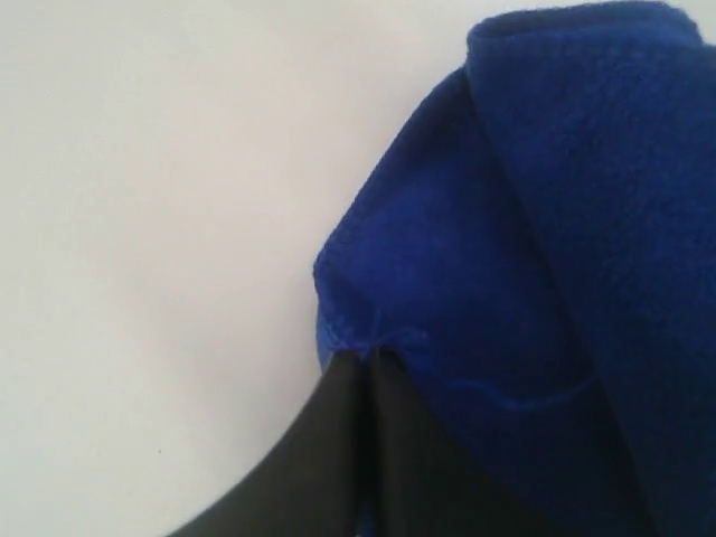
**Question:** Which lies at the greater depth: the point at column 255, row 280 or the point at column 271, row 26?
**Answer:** The point at column 271, row 26 sits farther back.

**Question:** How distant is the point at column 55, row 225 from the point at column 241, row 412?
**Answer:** Approximately 9.3 cm.

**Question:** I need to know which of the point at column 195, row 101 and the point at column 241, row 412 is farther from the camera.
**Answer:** The point at column 195, row 101, I'd say.

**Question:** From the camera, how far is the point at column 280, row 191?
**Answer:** Maybe 18.4 cm.

